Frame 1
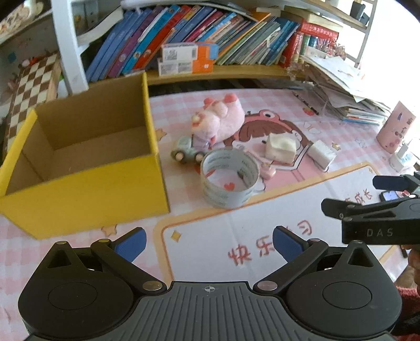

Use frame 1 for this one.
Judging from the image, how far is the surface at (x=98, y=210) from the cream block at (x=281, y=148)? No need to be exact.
301 mm
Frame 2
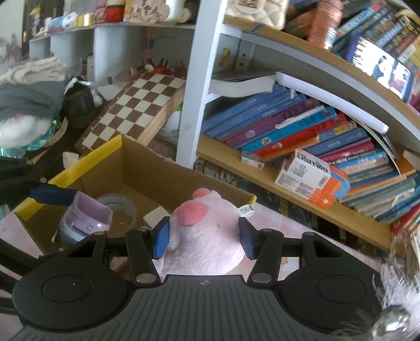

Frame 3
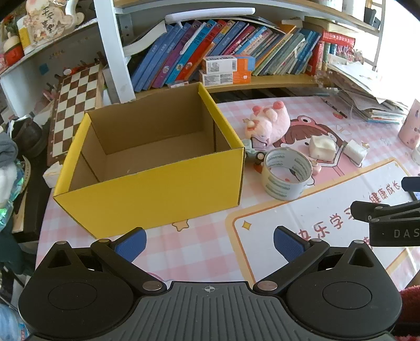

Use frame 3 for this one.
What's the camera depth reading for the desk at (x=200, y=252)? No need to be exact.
259 mm
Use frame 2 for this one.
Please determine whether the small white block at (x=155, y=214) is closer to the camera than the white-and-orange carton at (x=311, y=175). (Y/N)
Y
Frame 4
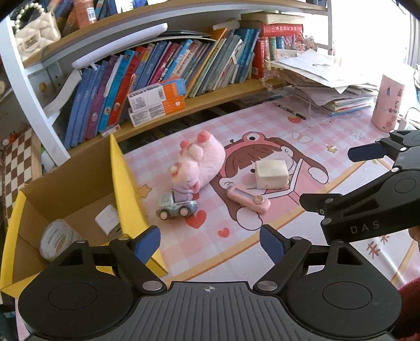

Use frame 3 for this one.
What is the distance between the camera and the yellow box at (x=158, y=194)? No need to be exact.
230 mm
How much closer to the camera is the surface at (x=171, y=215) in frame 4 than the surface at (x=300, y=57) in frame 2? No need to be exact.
50 mm
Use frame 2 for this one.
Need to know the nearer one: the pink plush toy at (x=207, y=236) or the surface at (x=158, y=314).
The surface at (x=158, y=314)
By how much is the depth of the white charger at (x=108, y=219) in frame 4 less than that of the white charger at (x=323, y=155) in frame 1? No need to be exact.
48 mm
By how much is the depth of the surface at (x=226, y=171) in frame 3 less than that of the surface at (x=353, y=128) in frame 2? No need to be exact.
80 mm
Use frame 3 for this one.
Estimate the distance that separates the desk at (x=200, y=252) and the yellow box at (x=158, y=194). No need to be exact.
100 mm
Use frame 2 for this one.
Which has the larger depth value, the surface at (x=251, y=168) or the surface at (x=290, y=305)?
The surface at (x=251, y=168)
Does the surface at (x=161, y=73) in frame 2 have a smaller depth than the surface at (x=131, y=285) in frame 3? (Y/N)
N
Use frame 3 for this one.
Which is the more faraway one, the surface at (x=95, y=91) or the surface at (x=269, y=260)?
The surface at (x=95, y=91)
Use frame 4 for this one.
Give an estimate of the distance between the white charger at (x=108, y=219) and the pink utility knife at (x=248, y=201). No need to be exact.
228 mm
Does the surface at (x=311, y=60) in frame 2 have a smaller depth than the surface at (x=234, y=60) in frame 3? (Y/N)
Y
